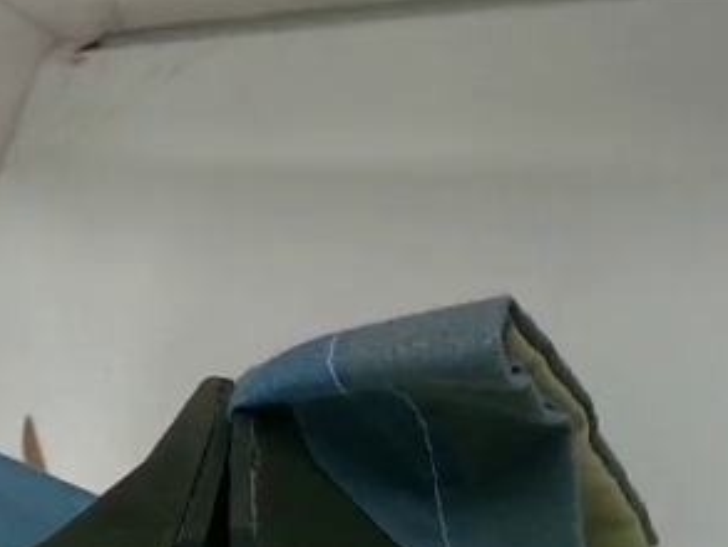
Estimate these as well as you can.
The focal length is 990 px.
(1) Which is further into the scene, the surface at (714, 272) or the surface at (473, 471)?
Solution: the surface at (714, 272)
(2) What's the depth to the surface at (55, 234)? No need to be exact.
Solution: 834mm
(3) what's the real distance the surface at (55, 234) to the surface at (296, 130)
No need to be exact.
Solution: 253mm
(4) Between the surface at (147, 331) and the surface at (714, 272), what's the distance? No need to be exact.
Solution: 401mm
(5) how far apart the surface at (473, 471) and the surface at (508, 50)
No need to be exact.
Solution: 554mm
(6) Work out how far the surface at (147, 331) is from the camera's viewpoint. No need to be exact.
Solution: 727mm
